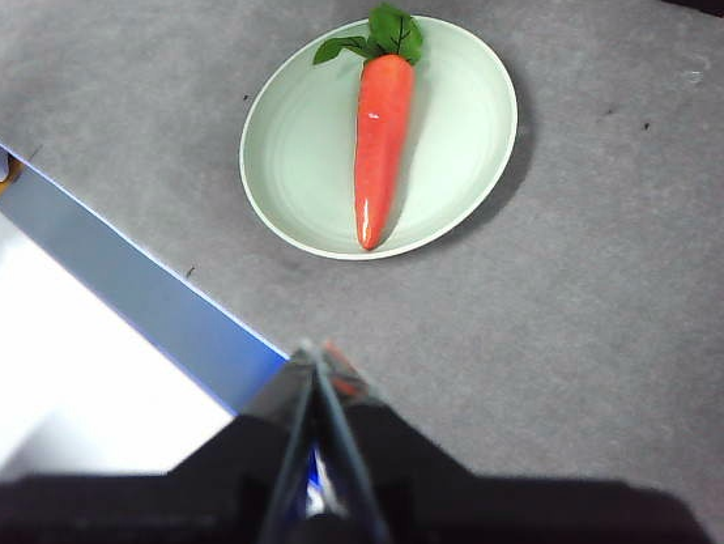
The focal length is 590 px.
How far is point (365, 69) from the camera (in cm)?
41.9
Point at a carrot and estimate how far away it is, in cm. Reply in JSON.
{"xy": [391, 51], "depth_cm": 43.6}
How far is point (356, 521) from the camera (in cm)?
8.4
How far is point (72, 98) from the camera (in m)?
0.563
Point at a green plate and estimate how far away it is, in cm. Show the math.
Location: (298, 136)
Edge pixels: (240, 149), (515, 129)
Size in pixels = sqrt((515 - 240)^2 + (149 - 129)^2) = 276 px
Physical size: about 19.9 cm
Distance from the camera = focal length * physical size / size in pixels = 590 * 19.9 / 276 = 42.5 cm
